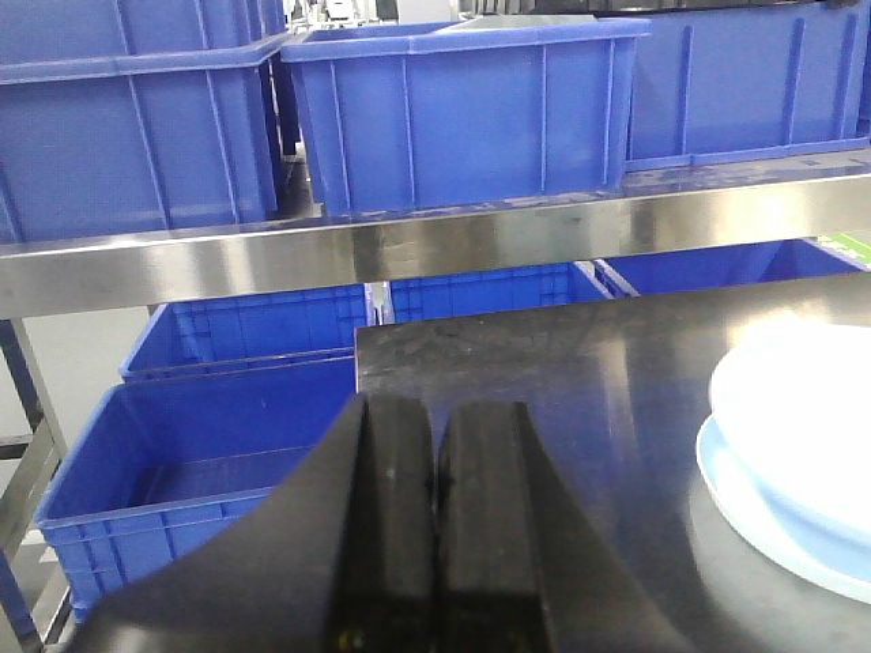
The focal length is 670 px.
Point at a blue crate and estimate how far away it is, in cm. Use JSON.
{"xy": [177, 456], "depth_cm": 122.5}
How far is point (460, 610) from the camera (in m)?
0.073
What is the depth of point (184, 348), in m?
1.549
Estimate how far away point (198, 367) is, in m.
1.180
